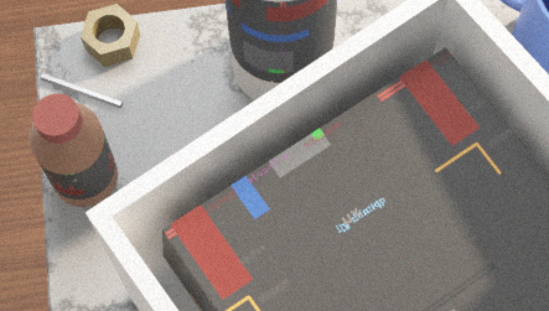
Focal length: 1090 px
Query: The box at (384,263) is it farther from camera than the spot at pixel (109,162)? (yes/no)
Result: No.
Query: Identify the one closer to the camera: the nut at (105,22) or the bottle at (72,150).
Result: The bottle.
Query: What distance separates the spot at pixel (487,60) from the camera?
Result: Approx. 660 millimeters.
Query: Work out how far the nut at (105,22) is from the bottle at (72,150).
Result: Approx. 157 millimeters.
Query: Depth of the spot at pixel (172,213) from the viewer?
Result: Approx. 656 millimeters.
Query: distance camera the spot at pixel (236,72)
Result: Approx. 808 millimeters.
